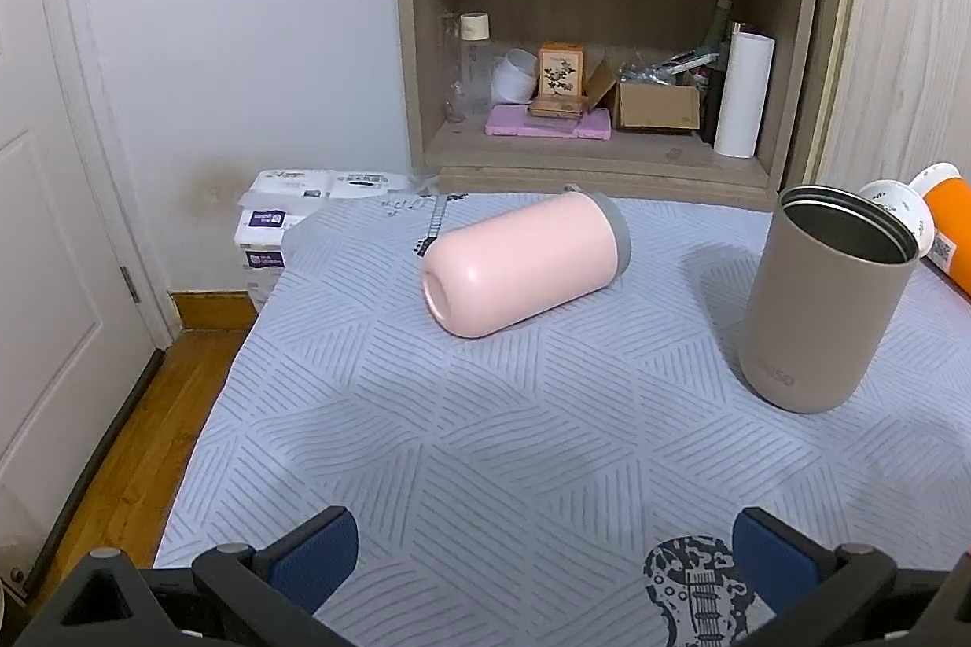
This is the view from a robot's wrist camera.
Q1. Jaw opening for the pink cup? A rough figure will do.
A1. 59 mm

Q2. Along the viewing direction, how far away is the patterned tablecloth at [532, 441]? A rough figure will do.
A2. 282 mm

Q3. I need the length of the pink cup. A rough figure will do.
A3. 122 mm

